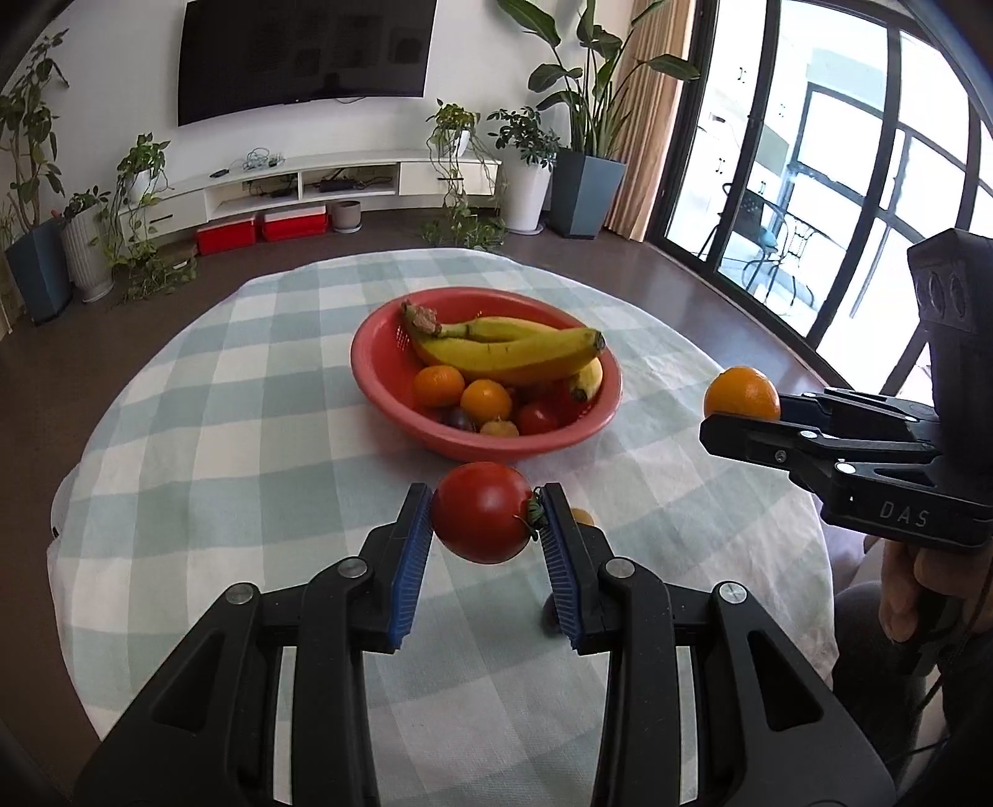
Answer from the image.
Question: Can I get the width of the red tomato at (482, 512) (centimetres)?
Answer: 2.8 centimetres

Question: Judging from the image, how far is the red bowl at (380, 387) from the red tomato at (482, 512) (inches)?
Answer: 5.6 inches

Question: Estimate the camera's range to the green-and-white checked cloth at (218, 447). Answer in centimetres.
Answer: 23.4 centimetres

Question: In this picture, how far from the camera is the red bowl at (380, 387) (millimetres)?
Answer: 226 millimetres

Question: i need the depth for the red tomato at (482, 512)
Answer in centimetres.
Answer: 10.3 centimetres

